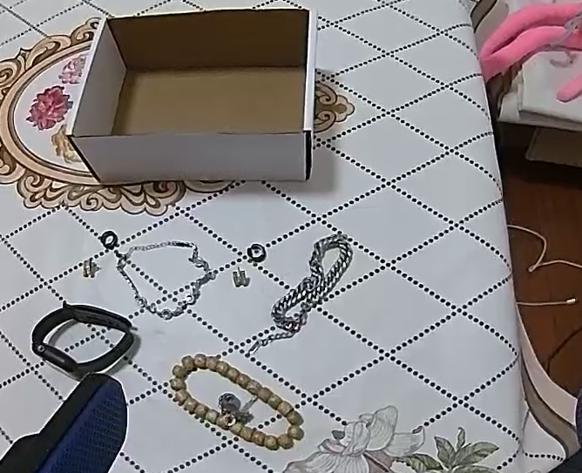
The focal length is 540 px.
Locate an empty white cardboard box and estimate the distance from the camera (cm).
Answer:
(199, 97), 45.1 cm

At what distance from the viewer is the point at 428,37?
47.3 centimetres

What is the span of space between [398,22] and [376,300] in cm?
27.5

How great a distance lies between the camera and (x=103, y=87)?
41.5cm

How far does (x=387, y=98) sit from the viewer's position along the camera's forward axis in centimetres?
44.8

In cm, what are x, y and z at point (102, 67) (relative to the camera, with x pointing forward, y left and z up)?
(41.1, 15.9, 13.7)

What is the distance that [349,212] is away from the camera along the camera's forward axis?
41.0 cm

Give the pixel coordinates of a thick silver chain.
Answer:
[313,282]

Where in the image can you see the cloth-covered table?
(400, 242)

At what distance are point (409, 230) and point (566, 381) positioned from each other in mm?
561

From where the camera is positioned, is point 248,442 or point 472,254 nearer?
point 248,442

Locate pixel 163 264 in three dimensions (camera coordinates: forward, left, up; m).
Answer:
(0.399, 0.097, -0.021)

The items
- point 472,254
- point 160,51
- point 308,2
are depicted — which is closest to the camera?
point 472,254

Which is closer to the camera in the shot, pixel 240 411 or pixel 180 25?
pixel 240 411

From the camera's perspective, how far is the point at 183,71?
0.463 metres

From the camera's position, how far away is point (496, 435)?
341 mm

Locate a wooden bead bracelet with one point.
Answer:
(237,402)

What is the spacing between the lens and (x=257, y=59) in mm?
453

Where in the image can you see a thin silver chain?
(169, 275)

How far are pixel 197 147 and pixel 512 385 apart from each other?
0.932 ft

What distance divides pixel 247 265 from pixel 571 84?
0.645 meters

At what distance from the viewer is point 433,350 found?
0.368 metres

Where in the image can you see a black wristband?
[84, 336]
